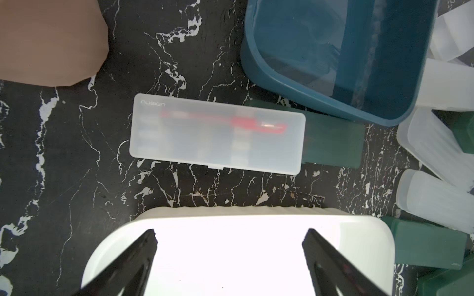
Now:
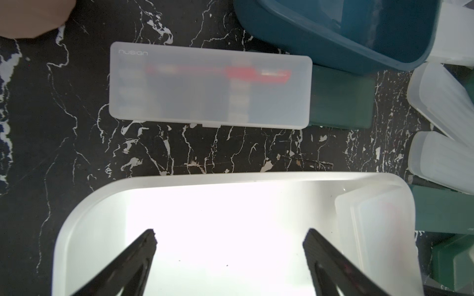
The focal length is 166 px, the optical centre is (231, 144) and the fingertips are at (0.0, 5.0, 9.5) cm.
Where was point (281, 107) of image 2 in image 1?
[277, 155]
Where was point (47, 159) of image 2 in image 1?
[73, 187]
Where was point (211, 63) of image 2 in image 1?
[218, 114]
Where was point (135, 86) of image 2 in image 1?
[153, 130]
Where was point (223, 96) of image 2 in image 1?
[227, 143]
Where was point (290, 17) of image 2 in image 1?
[287, 84]
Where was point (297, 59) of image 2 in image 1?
[292, 115]
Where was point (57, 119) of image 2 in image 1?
[83, 153]
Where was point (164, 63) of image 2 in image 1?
[179, 112]
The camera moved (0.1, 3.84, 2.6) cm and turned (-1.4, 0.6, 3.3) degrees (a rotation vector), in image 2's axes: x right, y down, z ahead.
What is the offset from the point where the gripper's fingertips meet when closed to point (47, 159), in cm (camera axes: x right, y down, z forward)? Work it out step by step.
Same point in image 1: (73, 187)
Lens distortion: small
Without the rotation = (73, 187) rotated by (1.4, -0.6, -3.3) degrees = (73, 192)
Disparity in y = 192 - 159 = 33 px
Pixels from centre = 192 - 144 = 48 px
Depth = (focal length * move down - pixels from centre * move ahead) / disparity = (166 * 3.84 - 48 * 2.6) / 33 = (637.44 - 124.8) / 33 = 512.64 / 33 = 15.5 cm
Right of the camera = (x - centre x) * depth / focal length = (47 - 231) * 15.5 / 166 = -17.2 cm
Down from the camera = (y - centre y) * depth / focal length = (159 - 144) * 15.5 / 166 = 1.4 cm
Offset = (right, down, depth) - fingertips = (-17.2, 1.4, 15.5) - (0.0, 5.0, 9.5) = (-17.2, -3.6, 6.0) cm
Between the fingers? no
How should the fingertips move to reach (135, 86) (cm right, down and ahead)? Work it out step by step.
Same point in image 1: (153, 130)
Lens distortion: small
Without the rotation = (153, 130) rotated by (1.4, -0.6, -3.3) degrees = (150, 130)
Disparity in y = 130 - 86 = 44 px
Pixels from centre = 130 - 144 = -14 px
Depth = (focal length * move down - pixels from centre * move ahead) / disparity = (166 * 3.84 - (-14) * 2.6) / 44 = (637.44 - (-36.4)) / 44 = 673.84 / 44 = 15.3 cm
Right of the camera ~ -8.9 cm
Down from the camera ~ -5.0 cm
Offset = (right, down, depth) - fingertips = (-8.9, -5.0, 15.3) - (0.0, 5.0, 9.5) = (-8.9, -10.0, 5.8) cm
Between the fingers? no
